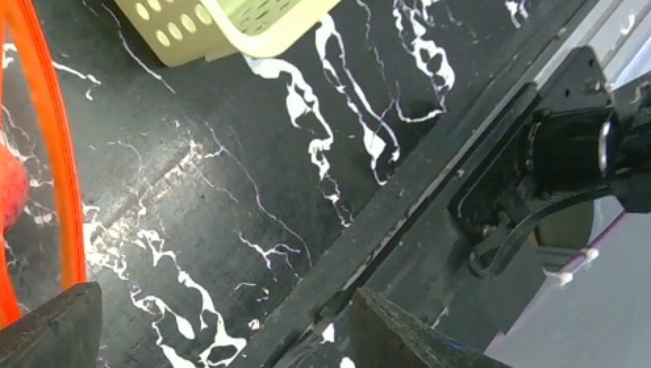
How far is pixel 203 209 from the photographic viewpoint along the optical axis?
29.6 centimetres

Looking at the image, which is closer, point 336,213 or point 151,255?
point 151,255

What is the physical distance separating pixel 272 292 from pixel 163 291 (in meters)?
0.07

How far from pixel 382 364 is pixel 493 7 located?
0.38 metres

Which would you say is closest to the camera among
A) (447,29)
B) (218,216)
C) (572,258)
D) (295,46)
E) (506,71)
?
(218,216)

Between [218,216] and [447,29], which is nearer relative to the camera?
[218,216]

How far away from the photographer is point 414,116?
0.39m

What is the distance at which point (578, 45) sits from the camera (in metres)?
0.51

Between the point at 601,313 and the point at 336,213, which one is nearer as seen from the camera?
the point at 336,213

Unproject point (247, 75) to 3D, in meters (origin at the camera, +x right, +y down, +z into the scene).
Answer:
(-0.043, -0.059, 0.314)

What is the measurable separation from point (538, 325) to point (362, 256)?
190 millimetres

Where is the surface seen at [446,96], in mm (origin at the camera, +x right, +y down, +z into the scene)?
(80, -58, 411)

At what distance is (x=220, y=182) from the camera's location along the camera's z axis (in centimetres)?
30.3

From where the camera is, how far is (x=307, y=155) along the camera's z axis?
338 millimetres

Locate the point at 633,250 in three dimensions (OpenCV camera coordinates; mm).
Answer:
(272, 61, 554)

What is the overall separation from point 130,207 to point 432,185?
0.696 feet

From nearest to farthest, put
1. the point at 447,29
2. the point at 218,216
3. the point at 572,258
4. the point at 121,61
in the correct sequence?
the point at 121,61
the point at 218,216
the point at 447,29
the point at 572,258

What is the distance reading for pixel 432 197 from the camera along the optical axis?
403 mm

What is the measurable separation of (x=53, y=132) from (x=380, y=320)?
0.507 feet

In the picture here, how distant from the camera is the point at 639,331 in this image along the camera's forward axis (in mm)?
566

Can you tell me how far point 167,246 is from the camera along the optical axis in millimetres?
283

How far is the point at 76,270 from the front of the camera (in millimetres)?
216

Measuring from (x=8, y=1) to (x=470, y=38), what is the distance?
317mm
